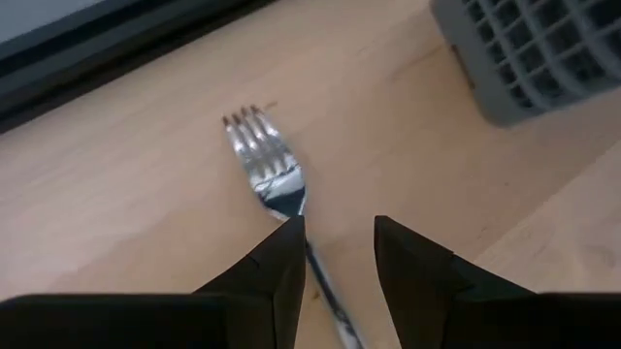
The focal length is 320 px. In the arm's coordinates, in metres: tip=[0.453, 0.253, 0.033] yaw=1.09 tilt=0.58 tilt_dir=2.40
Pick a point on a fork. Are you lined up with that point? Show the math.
Fork: at (267, 166)
Spot straight below the gripper: (325, 235)
Gap right in the image ~ -0.026 m
Gap up in the image ~ 0.028 m
Image right, in the arm's axes = (cos(yaw), sin(yaw)) = (cos(1.09), sin(1.09)) = (0.462, 0.887)
Image up, in the arm's axes = (-sin(yaw), cos(yaw)) = (-0.887, 0.462)
Move = gap right * image right + gap up * image up = -0.026 * (0.462, 0.887) + 0.028 * (-0.887, 0.462) = (-0.037, -0.010) m
New position = tip + move = (0.453, 0.253) + (-0.037, -0.010) = (0.416, 0.243) m
Distance to move = sqrt((-0.037)**2 + (-0.010)**2) = 0.038 m
Lined up (within 0.02 m)? 0.038 >= 0.02, so no
